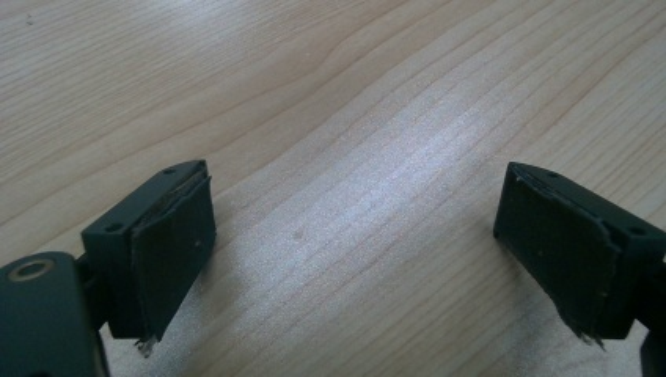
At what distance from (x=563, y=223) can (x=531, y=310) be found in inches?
1.41

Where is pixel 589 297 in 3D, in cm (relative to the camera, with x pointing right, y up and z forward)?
(4.9, -2.1, 6.5)

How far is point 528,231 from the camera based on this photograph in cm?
8.1

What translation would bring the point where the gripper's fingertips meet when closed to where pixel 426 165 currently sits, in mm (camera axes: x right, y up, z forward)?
(21, 9, 0)

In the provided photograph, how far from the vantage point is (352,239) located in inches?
3.97

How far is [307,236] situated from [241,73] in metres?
0.07

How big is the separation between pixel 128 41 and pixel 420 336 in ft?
0.48

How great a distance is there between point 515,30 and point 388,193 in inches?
3.61

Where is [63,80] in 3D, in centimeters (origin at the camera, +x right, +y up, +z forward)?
(-9.8, 3.9, 12.2)

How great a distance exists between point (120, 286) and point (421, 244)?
0.08 meters

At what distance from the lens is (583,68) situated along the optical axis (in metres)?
0.13

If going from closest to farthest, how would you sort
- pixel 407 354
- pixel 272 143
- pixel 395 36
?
pixel 407 354 → pixel 272 143 → pixel 395 36

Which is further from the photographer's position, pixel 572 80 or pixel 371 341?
pixel 572 80

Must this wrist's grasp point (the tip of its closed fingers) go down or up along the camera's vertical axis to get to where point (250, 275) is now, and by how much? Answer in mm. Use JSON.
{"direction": "down", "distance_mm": 23}

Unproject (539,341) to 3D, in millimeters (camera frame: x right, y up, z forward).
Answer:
(55, -41, 90)

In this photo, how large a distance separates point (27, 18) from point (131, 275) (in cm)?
14.0

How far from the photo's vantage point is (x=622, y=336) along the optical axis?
0.211 ft

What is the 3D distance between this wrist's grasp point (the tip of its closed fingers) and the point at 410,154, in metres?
0.02

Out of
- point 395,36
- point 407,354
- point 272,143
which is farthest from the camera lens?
point 395,36

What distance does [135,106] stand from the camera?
0.389ft

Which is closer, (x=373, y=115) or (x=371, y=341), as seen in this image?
(x=371, y=341)

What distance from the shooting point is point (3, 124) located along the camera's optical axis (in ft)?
0.38

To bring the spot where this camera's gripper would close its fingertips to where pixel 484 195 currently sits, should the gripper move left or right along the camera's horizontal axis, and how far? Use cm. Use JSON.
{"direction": "right", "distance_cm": 3.8}

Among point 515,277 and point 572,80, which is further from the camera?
point 572,80

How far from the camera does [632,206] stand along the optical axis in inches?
4.20

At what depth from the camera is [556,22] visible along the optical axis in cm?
13.9

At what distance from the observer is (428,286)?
3.77 inches
